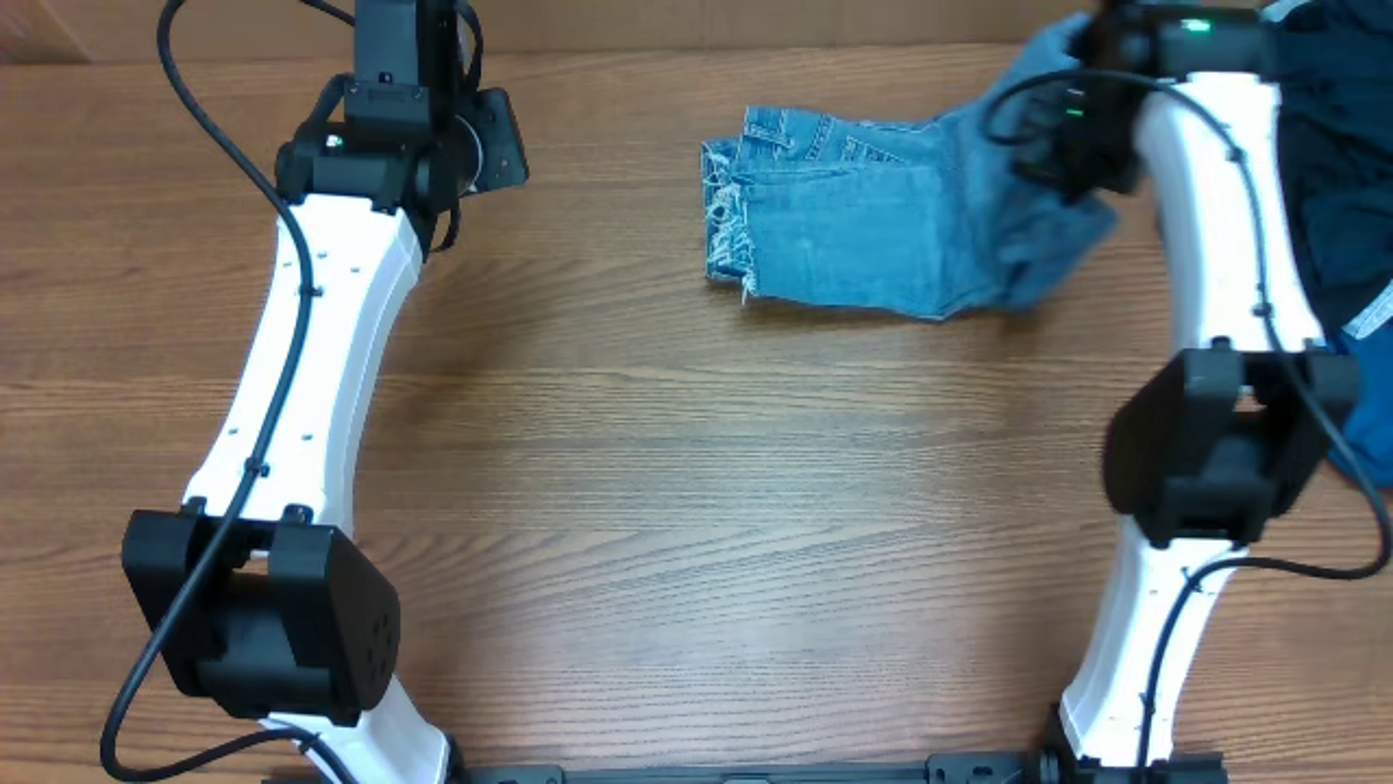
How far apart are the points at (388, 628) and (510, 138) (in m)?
0.357
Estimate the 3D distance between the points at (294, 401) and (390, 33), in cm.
23.1
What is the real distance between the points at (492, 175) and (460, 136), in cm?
6.3
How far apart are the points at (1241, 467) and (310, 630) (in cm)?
48.9
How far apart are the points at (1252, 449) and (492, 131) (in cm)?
52.0
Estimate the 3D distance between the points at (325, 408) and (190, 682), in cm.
14.6
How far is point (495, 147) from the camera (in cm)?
70.0
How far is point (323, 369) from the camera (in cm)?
46.8
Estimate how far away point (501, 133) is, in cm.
69.7
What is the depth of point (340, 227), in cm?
50.4
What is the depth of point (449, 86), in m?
0.599
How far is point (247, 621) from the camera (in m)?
0.468
